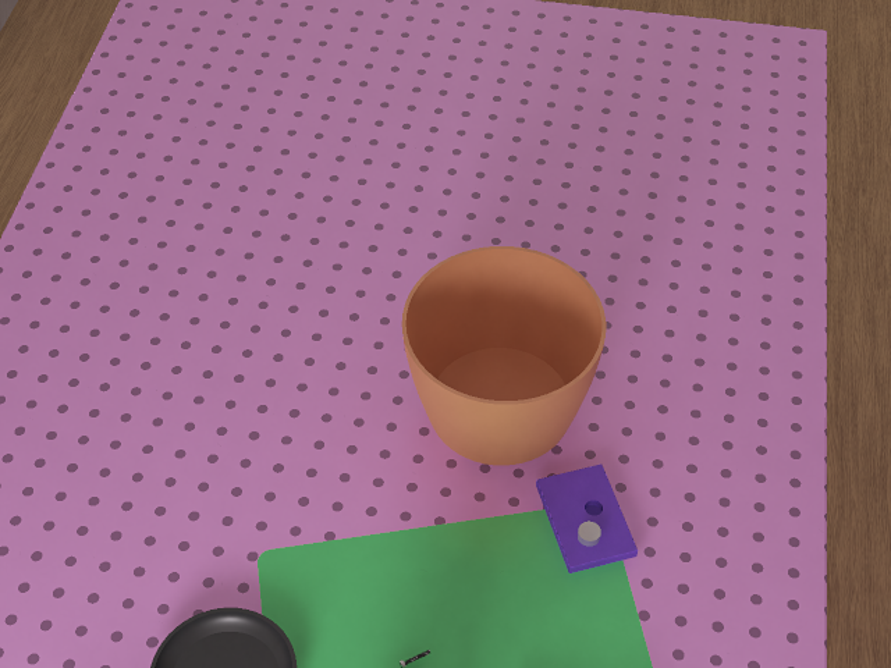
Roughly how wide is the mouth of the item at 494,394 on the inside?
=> 0.17 metres
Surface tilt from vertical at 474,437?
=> 11°
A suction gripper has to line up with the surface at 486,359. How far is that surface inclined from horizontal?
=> 0°
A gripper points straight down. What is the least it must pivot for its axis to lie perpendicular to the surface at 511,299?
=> 80°
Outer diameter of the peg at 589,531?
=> 0.02 metres
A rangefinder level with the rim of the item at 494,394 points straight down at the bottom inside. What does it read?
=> 0.12 metres
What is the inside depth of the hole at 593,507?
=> 0.01 metres
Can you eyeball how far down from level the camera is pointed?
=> 51°
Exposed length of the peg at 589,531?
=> 0.01 metres
